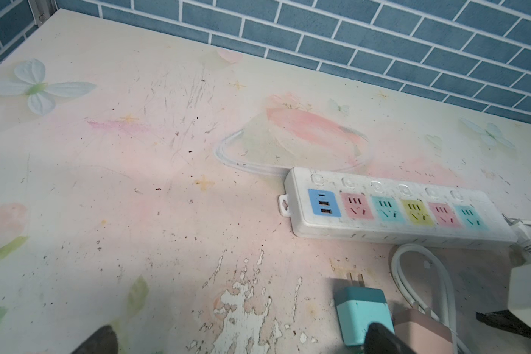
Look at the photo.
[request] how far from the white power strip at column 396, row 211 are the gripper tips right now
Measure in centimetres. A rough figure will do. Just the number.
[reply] 28
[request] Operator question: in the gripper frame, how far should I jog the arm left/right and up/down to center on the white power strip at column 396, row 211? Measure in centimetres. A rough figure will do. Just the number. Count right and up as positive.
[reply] [19, -8]
